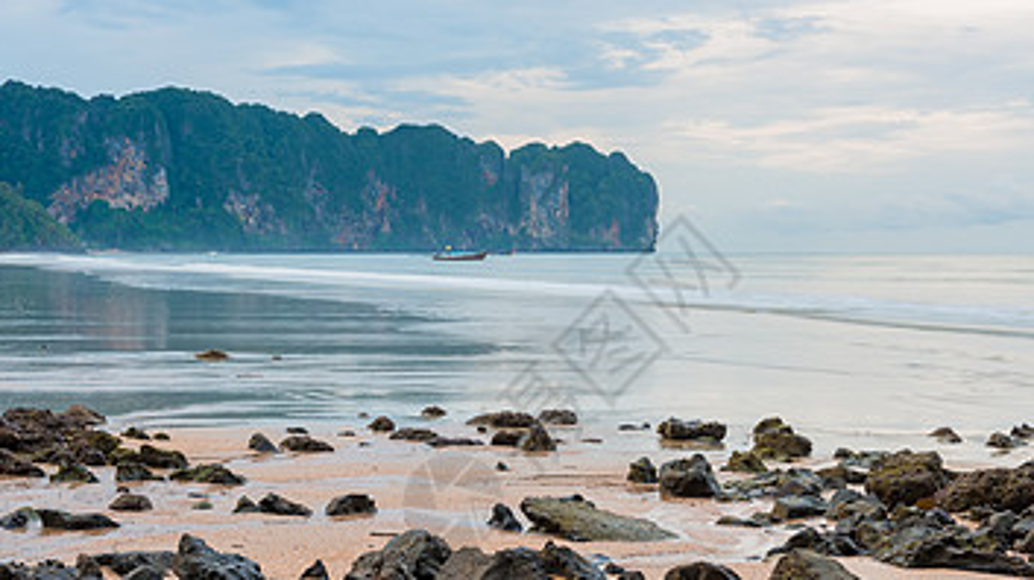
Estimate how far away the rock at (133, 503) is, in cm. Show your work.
Endpoints: (108, 504), (153, 504)
Actual span: about 30.4 cm
Span in pixels = 153 - 108 = 45 px
Focal length: about 1210 px
Depth = focal length * actual span / span in pixels = 1210 * 30.4 / 45 = 817.4 cm
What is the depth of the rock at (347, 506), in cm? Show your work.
Endpoints: (324, 508), (376, 504)
Actual span: about 35.9 cm
Span in pixels = sqrt((376 - 324)^2 + (508 - 504)^2) = 52 px
Depth = focal length * actual span / span in pixels = 1210 * 35.9 / 52 = 835.4 cm
